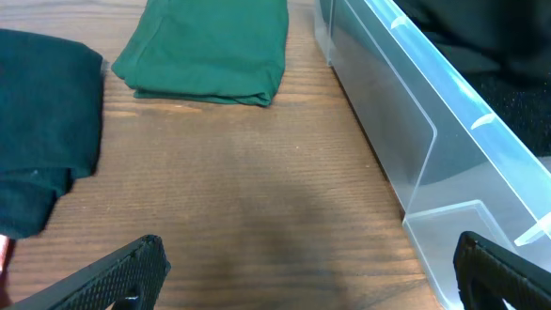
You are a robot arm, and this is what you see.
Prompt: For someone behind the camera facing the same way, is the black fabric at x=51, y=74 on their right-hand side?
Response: no

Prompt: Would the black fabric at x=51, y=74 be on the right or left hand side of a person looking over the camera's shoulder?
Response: left

